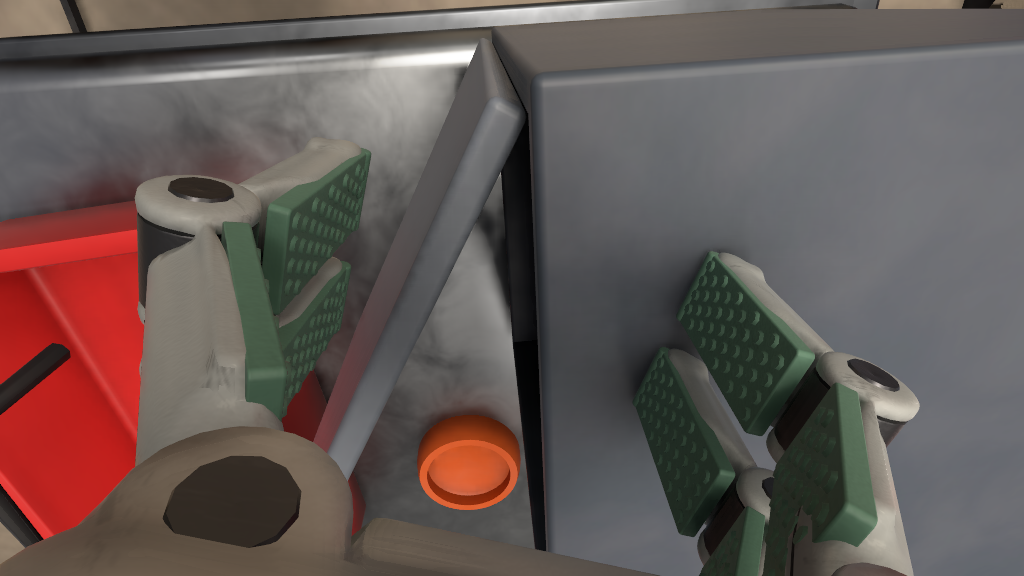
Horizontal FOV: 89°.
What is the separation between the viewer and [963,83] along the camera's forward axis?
0.12 m

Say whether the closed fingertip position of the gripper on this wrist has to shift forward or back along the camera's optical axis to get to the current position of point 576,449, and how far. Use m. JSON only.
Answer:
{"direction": "forward", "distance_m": 0.034}

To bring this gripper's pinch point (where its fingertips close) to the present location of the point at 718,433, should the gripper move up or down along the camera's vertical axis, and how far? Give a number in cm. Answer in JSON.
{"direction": "down", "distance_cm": 2.7}

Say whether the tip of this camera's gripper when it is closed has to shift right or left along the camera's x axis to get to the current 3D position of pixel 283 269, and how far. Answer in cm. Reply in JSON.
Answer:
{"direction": "left", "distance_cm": 3.9}

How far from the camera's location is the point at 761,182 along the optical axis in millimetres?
126

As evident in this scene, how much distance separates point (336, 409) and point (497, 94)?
0.16 metres

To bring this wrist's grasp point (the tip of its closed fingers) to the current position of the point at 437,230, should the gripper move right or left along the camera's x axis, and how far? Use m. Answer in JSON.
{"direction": "left", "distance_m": 0.021}

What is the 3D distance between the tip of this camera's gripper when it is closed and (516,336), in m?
0.41

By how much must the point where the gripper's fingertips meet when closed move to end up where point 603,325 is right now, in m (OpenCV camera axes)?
(0.024, 0.005, 0.013)

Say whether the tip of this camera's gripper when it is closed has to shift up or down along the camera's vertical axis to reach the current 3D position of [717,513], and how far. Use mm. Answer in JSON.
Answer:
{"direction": "down", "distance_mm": 42}

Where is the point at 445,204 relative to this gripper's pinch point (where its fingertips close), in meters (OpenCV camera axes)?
(-0.019, -0.027, 0.011)

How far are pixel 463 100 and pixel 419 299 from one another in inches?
5.40

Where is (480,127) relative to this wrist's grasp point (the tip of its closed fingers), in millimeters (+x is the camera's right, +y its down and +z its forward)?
(-9, -45, 2)

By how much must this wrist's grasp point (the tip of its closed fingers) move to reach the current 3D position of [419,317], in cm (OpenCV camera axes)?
(-2.8, 0.4, 2.6)

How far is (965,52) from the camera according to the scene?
11.5 cm

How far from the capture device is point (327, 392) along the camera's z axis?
22.35 inches

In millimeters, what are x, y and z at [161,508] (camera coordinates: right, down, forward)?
(-23, 14, 34)

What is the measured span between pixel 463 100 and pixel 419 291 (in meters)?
0.14

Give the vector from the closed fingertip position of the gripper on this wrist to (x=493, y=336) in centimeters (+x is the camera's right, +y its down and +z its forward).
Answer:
(-2.0, 4.5, 41.8)

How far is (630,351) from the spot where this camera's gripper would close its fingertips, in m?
0.04
